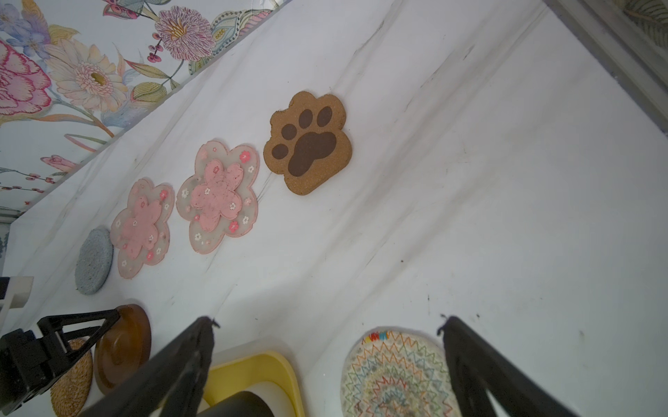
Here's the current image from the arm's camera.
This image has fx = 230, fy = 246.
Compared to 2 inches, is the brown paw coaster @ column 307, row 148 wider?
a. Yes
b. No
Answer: a
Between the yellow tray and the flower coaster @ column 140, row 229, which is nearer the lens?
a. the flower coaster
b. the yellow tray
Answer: b
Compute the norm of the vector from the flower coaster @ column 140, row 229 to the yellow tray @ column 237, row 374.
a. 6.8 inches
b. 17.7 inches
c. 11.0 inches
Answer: c
